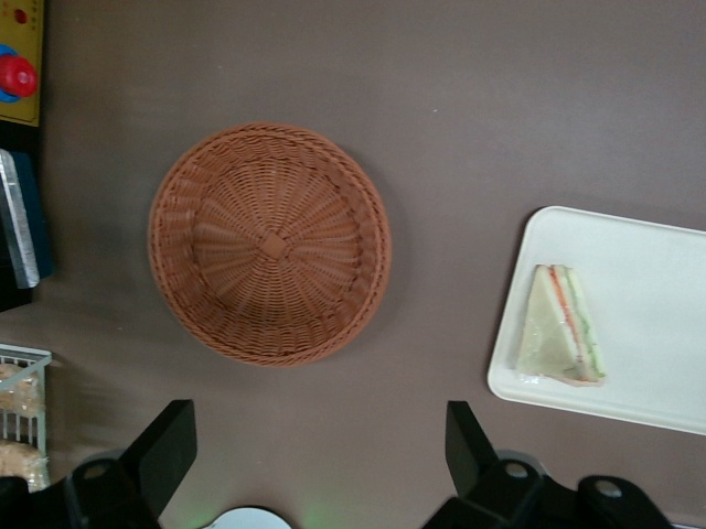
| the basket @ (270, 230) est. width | 11.4 in |
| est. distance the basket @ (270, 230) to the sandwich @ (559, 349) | 16.0 in |
